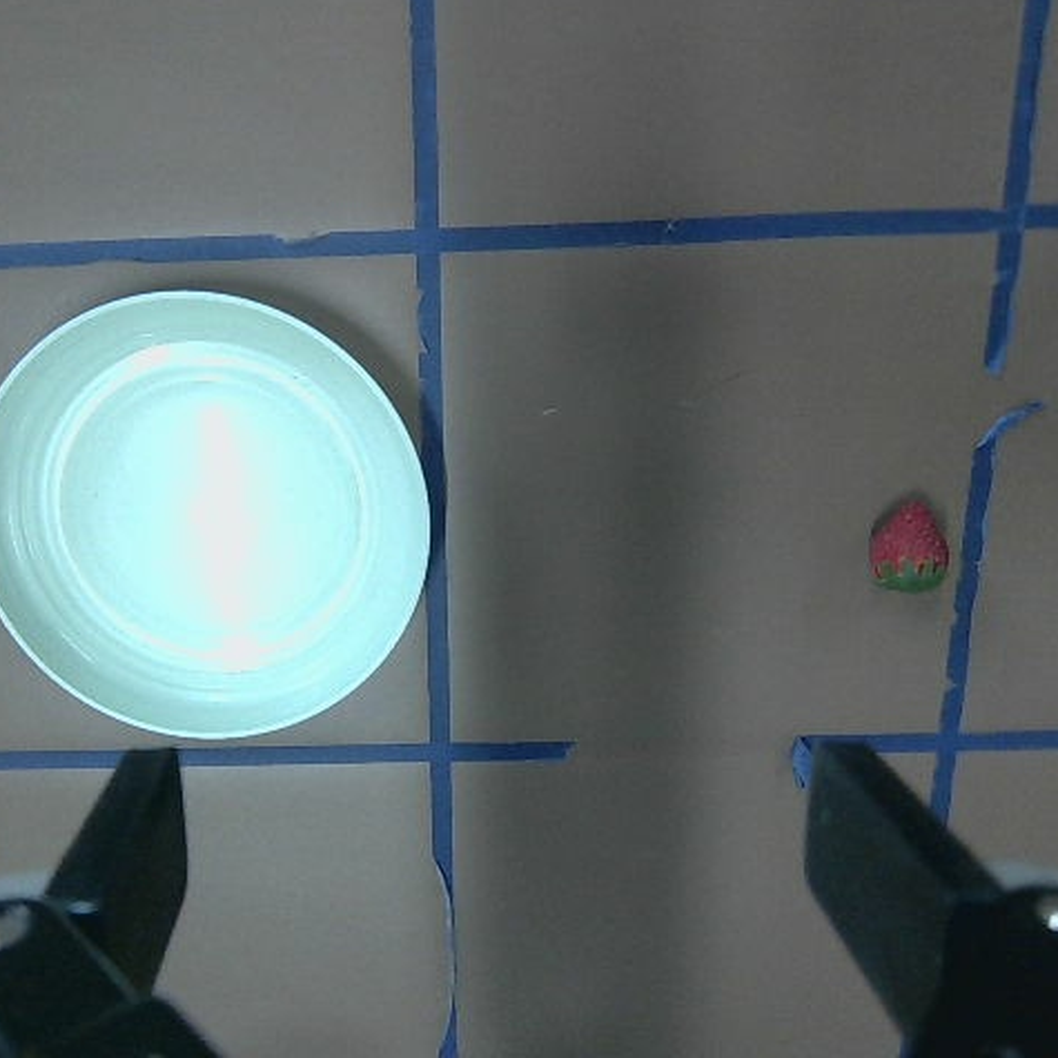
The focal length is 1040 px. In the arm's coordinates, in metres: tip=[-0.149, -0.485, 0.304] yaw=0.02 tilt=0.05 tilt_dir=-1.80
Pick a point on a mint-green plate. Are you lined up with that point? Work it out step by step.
Mint-green plate: pixel (201, 517)
Spot straight below the gripper: (469, 432)
Error right in the image ≈ -0.119 m
Error up in the image ≈ -0.036 m
Image right, in the arm's axes = (cos(yaw), sin(yaw)) = (cos(0.02), sin(0.02)) = (1.000, 0.020)
Image up, in the arm's axes = (-sin(yaw), cos(yaw)) = (-0.020, 1.000)
Move = error right × image right + error up × image up = -0.119 × (1.000, 0.020) + (-0.036) × (-0.020, 1.000) = (-0.118, -0.038) m
New position = tip + move = (-0.149, -0.485) + (-0.118, -0.038) = (-0.267, -0.523) m
Distance to move = √((-0.118)² + (-0.038)²) = 0.124 m
Lined up (within 0.02 m)? 0.124 ≥ 0.02, so no
